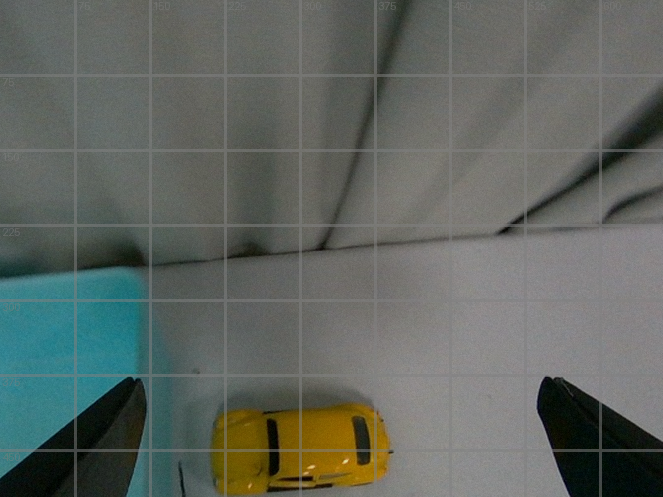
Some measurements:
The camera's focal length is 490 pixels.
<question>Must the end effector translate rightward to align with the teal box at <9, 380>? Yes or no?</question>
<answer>No.</answer>
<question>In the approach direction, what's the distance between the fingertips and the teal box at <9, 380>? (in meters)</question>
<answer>0.153 m or so.</answer>
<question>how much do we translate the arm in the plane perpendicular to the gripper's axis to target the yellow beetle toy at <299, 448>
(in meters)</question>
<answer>Slide 0.004 m left and 0.138 m down.</answer>
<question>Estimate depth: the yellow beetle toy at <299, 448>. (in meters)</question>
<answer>I'd say 0.259 m.</answer>
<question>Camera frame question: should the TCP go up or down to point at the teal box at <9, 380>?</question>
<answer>Down, in its own frame.</answer>
